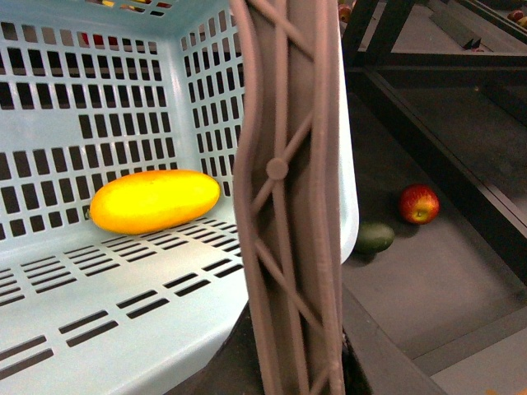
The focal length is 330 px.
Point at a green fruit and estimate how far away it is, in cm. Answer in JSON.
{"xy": [375, 236], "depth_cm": 60.1}
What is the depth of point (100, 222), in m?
0.29
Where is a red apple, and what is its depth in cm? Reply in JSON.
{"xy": [417, 201], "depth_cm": 67.5}
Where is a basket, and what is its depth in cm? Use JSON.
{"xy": [118, 88], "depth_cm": 34.2}
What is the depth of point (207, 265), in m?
0.24
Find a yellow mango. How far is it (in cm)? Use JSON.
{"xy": [152, 201], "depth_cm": 29.8}
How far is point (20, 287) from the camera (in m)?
0.23
